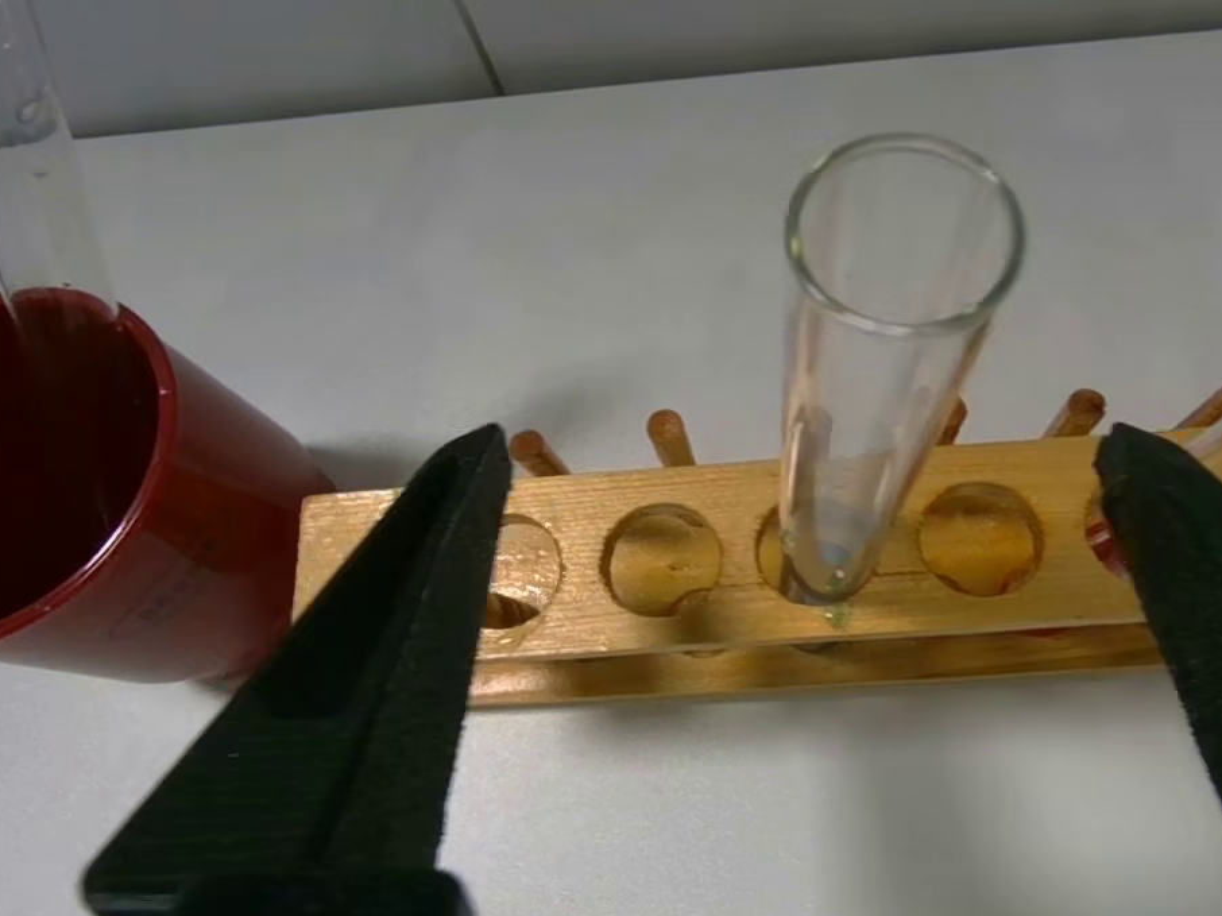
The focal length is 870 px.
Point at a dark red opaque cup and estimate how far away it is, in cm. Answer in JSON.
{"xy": [95, 501], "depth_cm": 24.0}
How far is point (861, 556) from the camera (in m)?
0.129
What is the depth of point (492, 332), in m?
0.289
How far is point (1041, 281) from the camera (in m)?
0.277
